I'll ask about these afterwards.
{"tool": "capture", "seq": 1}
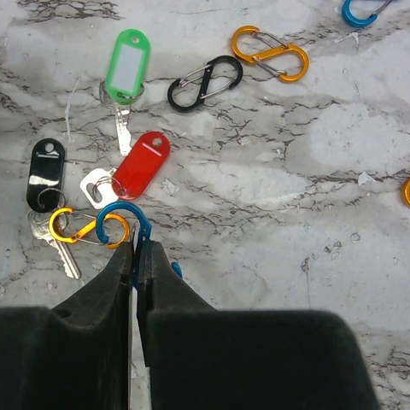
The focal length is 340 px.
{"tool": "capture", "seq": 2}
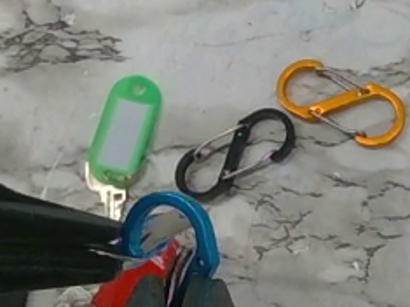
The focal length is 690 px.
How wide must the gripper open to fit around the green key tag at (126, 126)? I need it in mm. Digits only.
24
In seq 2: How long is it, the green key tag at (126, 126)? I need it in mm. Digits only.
56
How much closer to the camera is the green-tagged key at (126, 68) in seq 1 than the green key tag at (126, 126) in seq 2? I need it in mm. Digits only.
75
